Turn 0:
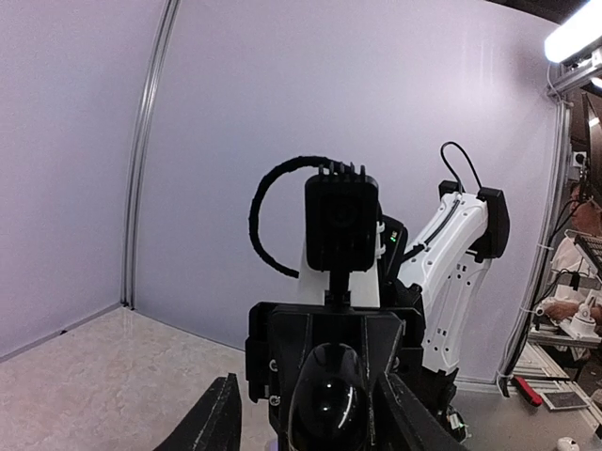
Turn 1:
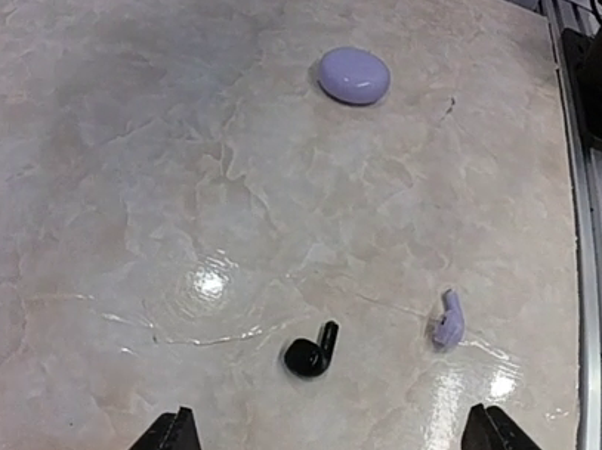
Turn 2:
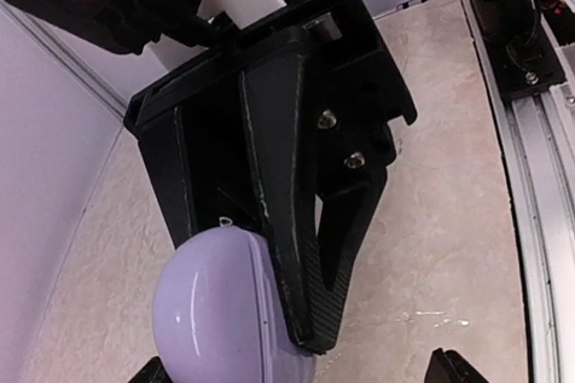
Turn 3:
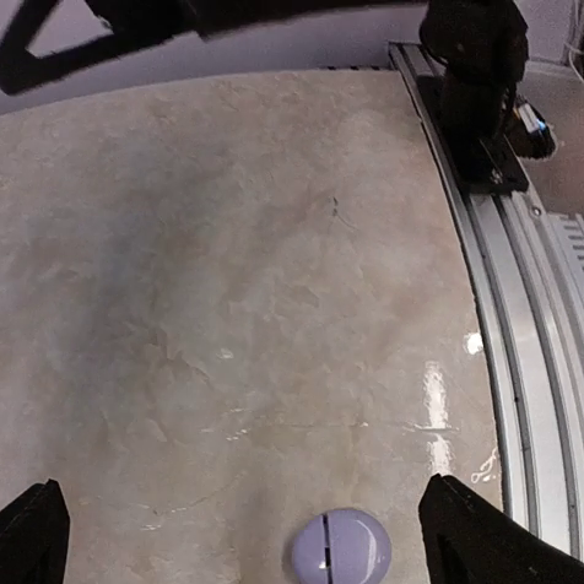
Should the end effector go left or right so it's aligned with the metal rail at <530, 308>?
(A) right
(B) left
A
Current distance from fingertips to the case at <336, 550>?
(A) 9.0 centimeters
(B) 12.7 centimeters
B
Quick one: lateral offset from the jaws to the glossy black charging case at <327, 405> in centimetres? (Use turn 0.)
Right by 0.6 centimeters
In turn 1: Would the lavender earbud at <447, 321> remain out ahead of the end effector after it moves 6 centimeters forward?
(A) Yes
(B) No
A
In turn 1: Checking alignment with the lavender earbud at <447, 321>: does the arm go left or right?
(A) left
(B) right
B
